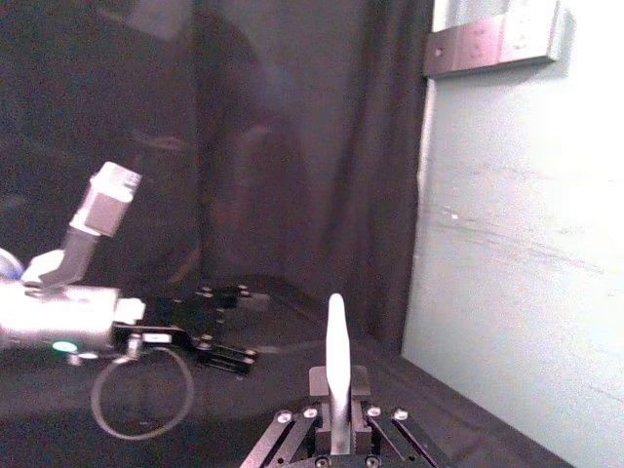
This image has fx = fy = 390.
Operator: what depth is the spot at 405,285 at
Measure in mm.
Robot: The depth is 918 mm.
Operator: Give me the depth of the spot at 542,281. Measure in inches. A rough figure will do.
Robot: Close to 27 in.
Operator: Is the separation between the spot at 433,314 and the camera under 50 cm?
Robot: no
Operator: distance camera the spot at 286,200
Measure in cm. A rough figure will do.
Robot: Close to 89 cm.
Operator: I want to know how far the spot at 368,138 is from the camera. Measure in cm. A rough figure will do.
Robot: I'd estimate 88 cm.
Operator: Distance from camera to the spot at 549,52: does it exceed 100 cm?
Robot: no
